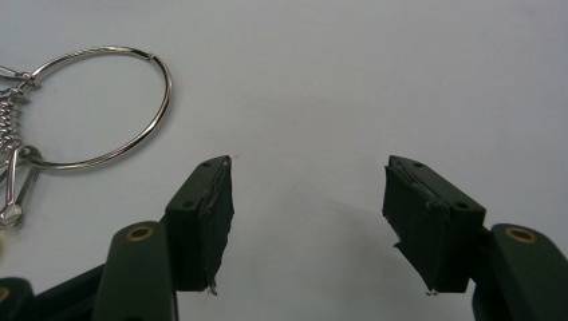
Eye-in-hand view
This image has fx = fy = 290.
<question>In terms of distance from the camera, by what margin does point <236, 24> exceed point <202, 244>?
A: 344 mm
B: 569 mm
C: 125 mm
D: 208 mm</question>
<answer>C</answer>
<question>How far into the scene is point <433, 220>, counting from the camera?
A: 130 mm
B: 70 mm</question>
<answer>B</answer>
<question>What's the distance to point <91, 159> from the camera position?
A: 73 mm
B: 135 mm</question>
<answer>B</answer>
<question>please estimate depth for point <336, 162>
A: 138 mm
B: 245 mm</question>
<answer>A</answer>
